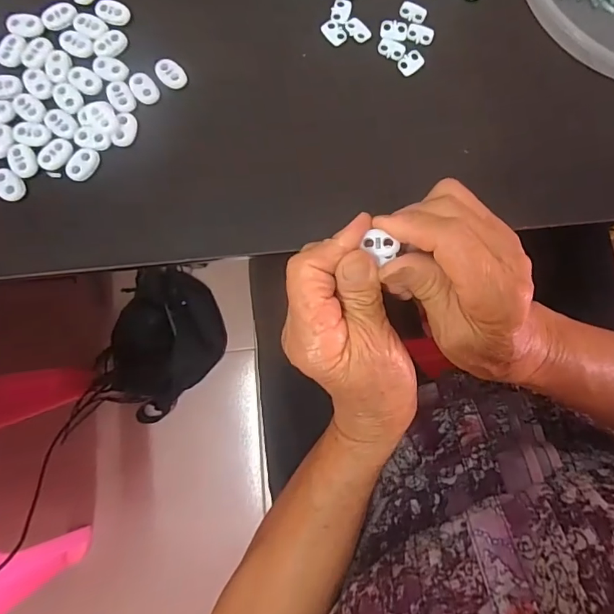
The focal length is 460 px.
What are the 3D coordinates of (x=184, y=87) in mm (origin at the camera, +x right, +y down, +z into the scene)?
(-82, -151, 309)

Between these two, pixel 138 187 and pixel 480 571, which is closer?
pixel 480 571

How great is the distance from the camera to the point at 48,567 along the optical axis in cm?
105.6

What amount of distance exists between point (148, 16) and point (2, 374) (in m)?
0.769

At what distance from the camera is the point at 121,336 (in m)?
1.081

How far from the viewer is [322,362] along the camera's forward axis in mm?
226

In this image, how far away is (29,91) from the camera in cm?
31.3

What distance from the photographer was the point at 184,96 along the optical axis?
1.021 ft

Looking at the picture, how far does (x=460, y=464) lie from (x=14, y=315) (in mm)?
844

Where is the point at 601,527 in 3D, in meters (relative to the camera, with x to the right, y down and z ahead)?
(0.152, 0.111, 0.229)

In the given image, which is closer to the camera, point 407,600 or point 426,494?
point 407,600

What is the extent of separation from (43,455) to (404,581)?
0.883 m

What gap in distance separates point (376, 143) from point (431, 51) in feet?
0.251

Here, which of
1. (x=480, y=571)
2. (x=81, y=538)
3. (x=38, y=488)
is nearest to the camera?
(x=480, y=571)

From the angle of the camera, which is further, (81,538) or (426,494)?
(81,538)

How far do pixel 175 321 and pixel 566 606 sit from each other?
3.029ft

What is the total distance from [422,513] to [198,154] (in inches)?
11.18

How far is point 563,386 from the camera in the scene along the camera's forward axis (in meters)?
0.250

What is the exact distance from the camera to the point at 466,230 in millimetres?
208

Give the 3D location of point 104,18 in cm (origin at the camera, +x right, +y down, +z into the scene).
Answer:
(-13.5, -19.8, 31.0)

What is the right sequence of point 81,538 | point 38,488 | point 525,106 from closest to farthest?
point 525,106 < point 38,488 < point 81,538

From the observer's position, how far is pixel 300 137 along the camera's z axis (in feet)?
1.061

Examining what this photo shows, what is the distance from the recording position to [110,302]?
1.089m
